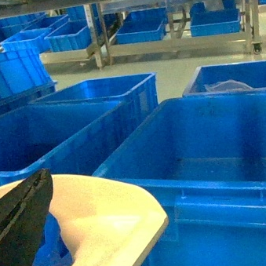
The fingertips would draw even with the tray at [98, 223] after a forward move of fourteen centimetres.
Lining up the fingers on the tray at [98, 223] means moving them six centimetres left and eighteen centimetres down.
